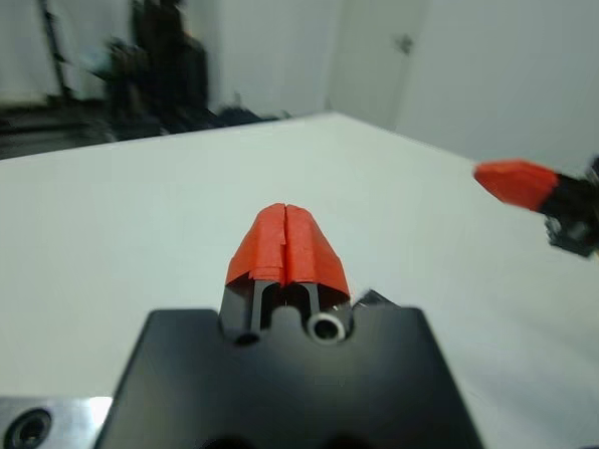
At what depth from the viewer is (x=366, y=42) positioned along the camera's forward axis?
2.34 m

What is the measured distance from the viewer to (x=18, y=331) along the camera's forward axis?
207 mm

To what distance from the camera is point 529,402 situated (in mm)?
243

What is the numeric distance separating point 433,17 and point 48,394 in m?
2.48

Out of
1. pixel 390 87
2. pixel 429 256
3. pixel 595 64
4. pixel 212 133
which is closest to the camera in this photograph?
pixel 429 256

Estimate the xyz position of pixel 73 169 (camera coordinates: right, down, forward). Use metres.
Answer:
(-0.322, -0.079, 0.420)

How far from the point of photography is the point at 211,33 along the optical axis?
2136 millimetres

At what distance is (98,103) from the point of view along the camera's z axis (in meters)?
2.40

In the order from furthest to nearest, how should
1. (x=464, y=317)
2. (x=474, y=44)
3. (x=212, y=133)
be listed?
(x=474, y=44), (x=212, y=133), (x=464, y=317)

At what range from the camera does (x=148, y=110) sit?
2.17 m

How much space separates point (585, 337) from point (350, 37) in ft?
8.56

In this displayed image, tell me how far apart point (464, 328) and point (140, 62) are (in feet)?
7.87

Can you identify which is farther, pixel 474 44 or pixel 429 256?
pixel 474 44

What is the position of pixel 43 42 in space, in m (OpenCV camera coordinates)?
(-1.810, -1.291, 2.075)

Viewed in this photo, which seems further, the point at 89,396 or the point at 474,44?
the point at 474,44

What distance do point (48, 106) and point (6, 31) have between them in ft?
1.71

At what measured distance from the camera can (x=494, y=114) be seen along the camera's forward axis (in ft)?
6.20

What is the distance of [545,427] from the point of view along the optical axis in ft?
0.74

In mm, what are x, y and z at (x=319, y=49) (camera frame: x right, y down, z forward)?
(154, -1396, 2508)

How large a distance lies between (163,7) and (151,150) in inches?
61.55

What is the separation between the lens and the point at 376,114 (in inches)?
95.38

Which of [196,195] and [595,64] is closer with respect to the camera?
[196,195]

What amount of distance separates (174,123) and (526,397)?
2.34 meters
